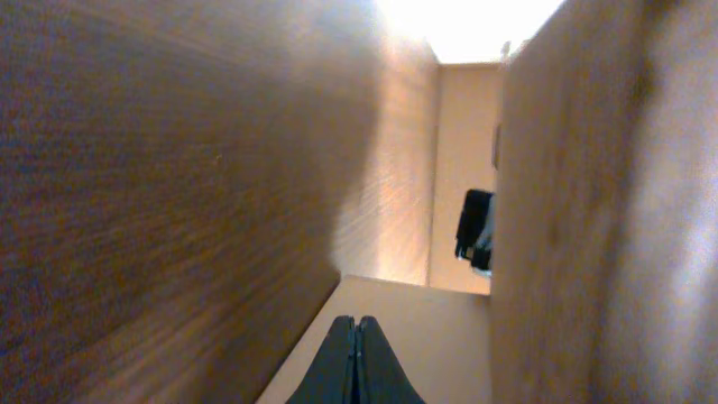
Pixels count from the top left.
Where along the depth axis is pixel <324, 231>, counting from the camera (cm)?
23cm.
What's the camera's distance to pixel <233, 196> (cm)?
14cm.
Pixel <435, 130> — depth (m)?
0.86m.
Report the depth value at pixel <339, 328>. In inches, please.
3in.
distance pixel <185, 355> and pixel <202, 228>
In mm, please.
42mm.
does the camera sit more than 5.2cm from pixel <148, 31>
Yes.
